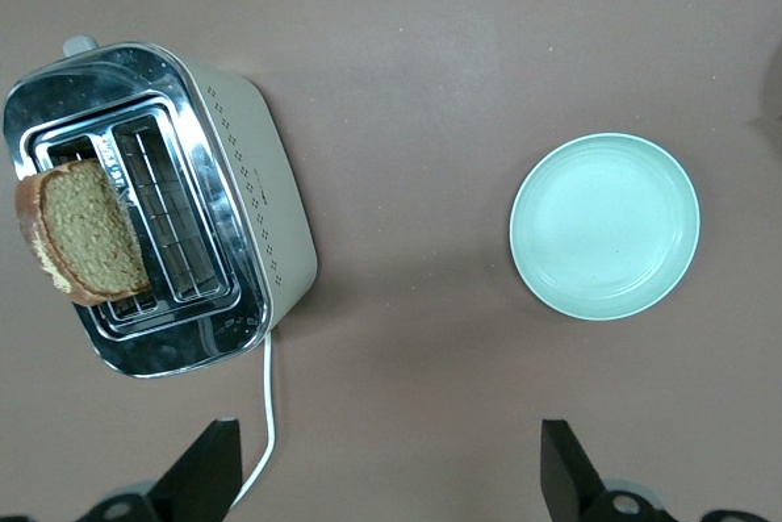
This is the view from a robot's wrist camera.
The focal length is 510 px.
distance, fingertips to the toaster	28.1 centimeters
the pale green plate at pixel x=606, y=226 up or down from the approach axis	up
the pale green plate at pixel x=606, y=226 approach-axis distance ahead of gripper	39.3 centimeters
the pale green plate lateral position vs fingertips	right by 20.7 centimeters
